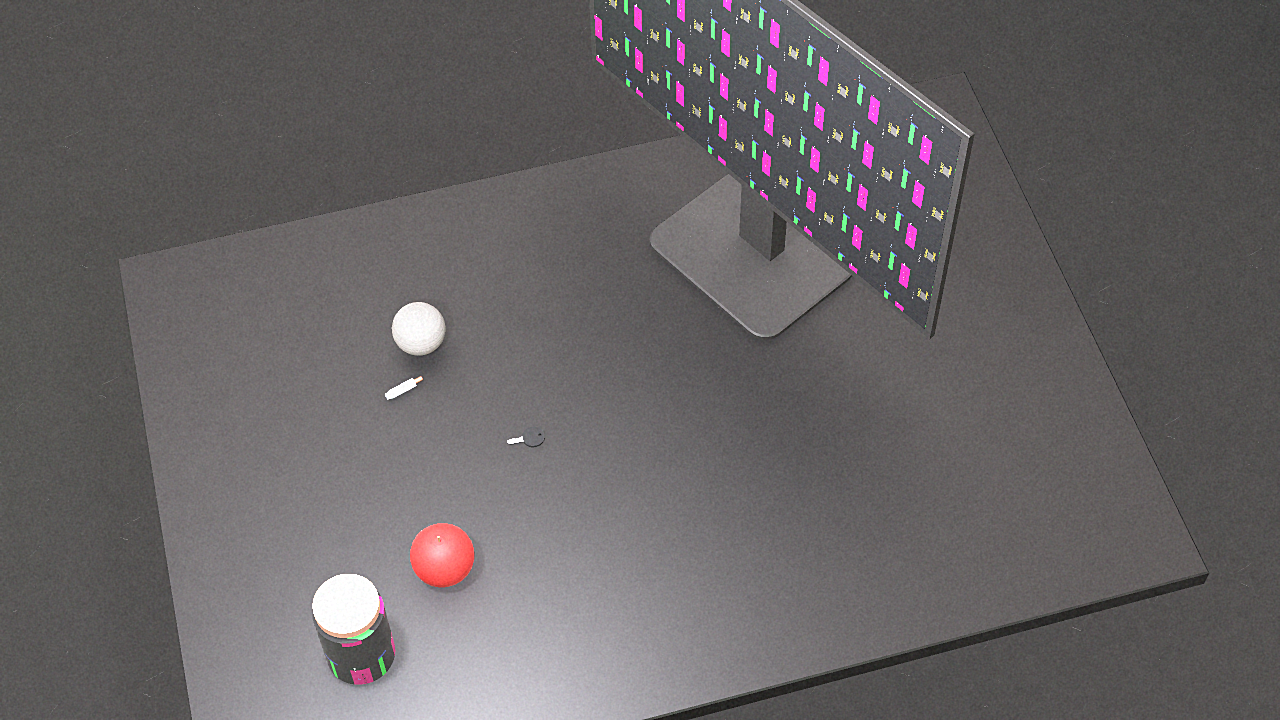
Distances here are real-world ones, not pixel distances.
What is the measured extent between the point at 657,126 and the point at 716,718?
1.201m

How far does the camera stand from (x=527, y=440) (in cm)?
230.2

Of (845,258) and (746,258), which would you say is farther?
(746,258)

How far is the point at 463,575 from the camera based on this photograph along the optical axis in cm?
217.3

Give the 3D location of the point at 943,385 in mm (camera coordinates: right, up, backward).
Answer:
(361, -30, -2340)

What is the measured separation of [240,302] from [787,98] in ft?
2.426

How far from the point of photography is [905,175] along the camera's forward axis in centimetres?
205.7

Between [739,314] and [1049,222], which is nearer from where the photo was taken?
[739,314]

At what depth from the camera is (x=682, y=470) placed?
228.1cm

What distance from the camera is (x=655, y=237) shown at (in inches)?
96.64

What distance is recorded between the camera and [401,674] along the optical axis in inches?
84.39

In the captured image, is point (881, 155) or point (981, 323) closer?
point (881, 155)

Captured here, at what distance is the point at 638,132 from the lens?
146.14 inches

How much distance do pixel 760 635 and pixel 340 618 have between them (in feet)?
1.515

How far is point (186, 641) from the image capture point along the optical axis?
2169 mm

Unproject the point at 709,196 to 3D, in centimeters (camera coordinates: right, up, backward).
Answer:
(8.8, 20.7, -248.9)

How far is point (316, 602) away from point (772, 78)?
0.745 m
